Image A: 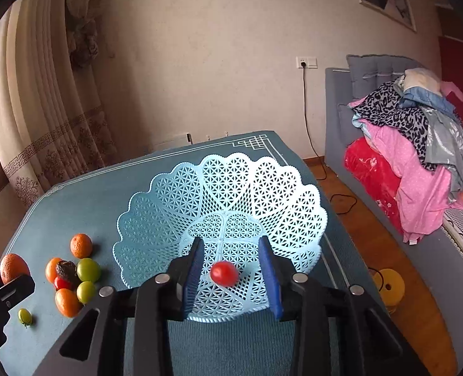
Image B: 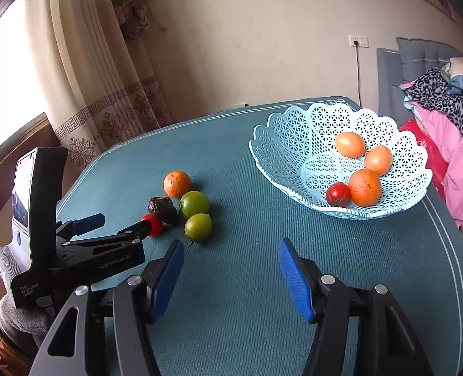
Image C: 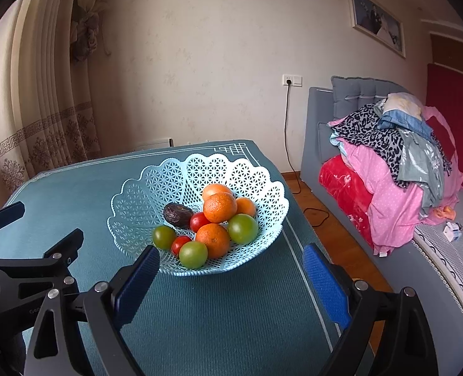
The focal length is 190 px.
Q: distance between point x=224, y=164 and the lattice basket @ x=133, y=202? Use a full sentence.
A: From point x=224, y=164 to the lattice basket @ x=133, y=202 it is 15.4 cm.
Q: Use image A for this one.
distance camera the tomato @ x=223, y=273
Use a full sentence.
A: Relative to the camera, the tomato @ x=223, y=273 sits at a depth of 15.9 cm.
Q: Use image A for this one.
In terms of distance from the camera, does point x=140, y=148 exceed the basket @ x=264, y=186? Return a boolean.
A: True
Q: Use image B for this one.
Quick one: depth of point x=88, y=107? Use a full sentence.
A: Point x=88, y=107 sits 60.8 cm from the camera.
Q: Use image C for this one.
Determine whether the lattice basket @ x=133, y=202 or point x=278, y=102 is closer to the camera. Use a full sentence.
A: Of the lattice basket @ x=133, y=202 and point x=278, y=102, nearest the camera position is the lattice basket @ x=133, y=202.
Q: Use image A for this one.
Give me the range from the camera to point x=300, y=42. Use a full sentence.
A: The z-distance from the camera to point x=300, y=42 is 106.5 cm.
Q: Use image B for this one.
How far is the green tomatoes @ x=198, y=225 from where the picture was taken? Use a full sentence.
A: Judging by eye, the green tomatoes @ x=198, y=225 are 19.4 cm from the camera.
